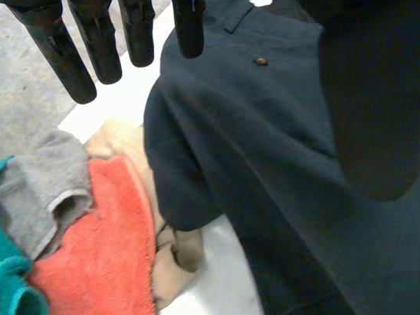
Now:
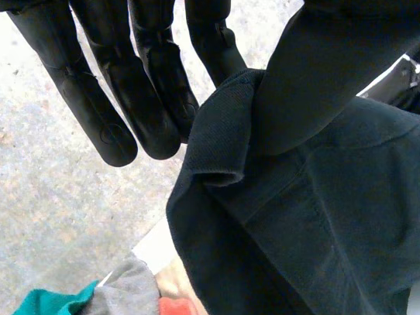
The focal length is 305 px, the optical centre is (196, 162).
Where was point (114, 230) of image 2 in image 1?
[29, 103]
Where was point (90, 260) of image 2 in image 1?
[4, 140]
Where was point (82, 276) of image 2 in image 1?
out of view
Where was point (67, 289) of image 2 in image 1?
out of view
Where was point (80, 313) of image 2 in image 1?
out of view
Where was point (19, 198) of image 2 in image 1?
out of view
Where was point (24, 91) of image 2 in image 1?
out of view
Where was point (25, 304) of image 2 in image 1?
out of view
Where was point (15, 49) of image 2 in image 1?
out of view
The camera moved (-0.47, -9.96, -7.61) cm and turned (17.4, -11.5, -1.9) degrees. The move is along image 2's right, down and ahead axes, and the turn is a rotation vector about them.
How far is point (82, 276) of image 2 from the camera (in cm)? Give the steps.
In image 1: out of view, so can't triangulate
Depth by eye ≈ 73.4 cm
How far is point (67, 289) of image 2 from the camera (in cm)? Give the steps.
In image 1: out of view, so can't triangulate
Depth by eye ≈ 72.0 cm
